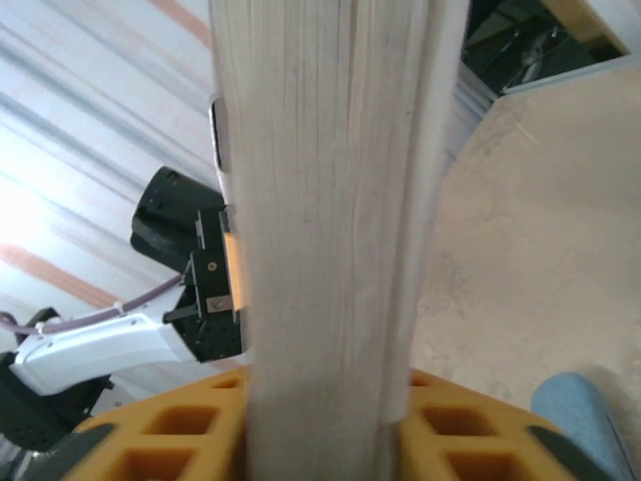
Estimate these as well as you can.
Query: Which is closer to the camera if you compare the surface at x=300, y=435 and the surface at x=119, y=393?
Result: The surface at x=300, y=435
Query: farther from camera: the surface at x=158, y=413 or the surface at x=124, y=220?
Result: The surface at x=124, y=220
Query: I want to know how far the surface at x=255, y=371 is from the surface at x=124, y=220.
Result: Around 76.2 cm
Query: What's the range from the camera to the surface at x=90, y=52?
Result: Around 66.8 cm
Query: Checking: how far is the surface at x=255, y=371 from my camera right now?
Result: Around 6.3 cm
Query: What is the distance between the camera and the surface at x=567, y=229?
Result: Around 46.0 cm
